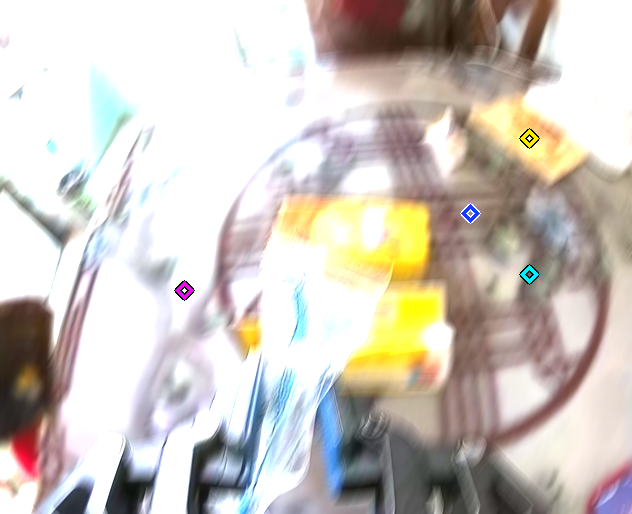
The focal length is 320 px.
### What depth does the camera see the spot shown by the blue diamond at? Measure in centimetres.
30.9 centimetres

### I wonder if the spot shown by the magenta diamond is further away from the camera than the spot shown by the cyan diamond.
yes

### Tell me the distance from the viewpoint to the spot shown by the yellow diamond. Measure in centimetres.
35.4 centimetres

